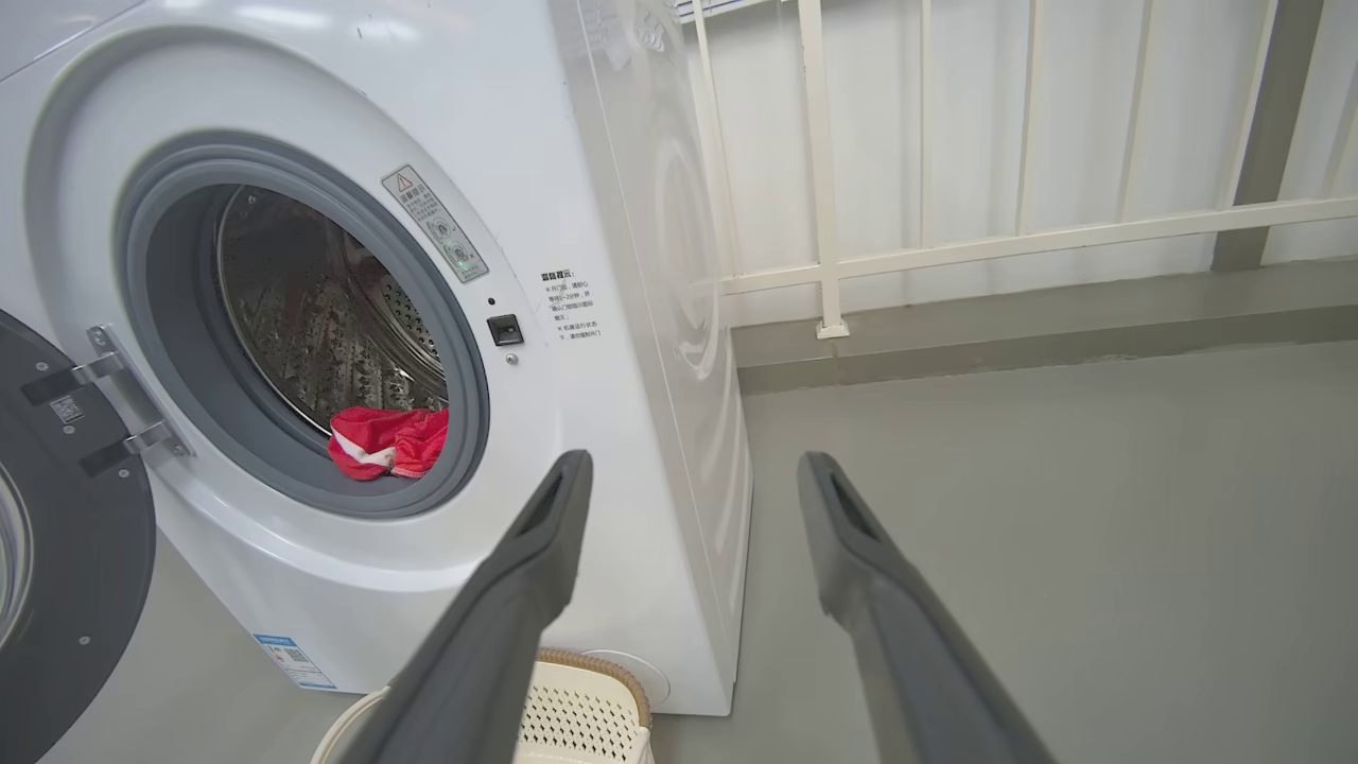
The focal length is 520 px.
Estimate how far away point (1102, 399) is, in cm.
90.2
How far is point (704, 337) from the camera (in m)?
0.570
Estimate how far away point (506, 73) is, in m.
0.278
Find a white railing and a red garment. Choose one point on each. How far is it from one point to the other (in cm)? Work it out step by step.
White railing: pixel (1233, 215), depth ≈ 92.5 cm
Red garment: pixel (384, 441), depth ≈ 53.6 cm
Difference across the image ≈ 142.6 cm
Depth difference = 92.5 - 53.6 = 38.9 cm
Total distance = √(difference across the image² + depth difference²) = √(142.6² + 38.9²) = 147.8 cm
